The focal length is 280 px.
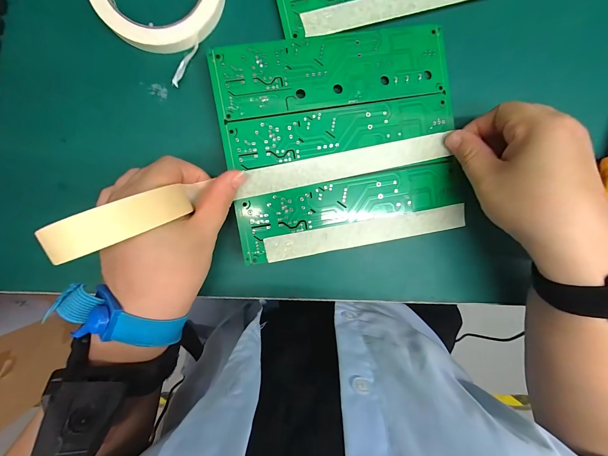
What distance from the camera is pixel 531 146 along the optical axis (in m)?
0.172

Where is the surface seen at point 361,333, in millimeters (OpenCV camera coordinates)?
(47, 86, 224)

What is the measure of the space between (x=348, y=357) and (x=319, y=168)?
0.142 m

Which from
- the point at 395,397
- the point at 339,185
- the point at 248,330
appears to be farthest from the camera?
the point at 339,185

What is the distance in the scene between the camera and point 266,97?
0.220 metres

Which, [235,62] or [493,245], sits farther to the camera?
[493,245]

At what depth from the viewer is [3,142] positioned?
0.227 m

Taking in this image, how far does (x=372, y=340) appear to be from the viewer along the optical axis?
216 millimetres

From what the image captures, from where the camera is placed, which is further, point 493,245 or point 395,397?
point 493,245

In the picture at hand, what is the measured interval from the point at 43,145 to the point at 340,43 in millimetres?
263

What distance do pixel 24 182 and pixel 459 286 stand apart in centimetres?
39.0

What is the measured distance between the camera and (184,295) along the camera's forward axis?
7.30 inches

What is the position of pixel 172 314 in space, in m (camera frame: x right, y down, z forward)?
(-0.087, 0.057, 0.182)

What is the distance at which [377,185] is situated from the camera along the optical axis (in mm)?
234

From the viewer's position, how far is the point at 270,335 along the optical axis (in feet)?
0.752

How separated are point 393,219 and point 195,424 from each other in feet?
0.639

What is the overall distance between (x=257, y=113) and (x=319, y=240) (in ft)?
0.370

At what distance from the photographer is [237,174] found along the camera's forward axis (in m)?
0.201

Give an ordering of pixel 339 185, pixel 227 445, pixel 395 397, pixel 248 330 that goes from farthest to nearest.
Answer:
pixel 339 185 → pixel 248 330 → pixel 395 397 → pixel 227 445

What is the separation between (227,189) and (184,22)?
0.140 metres

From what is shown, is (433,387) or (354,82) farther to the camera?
(354,82)

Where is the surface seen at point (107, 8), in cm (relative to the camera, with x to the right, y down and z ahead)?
(-15.1, -16.8, 21.3)

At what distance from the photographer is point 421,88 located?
0.234m
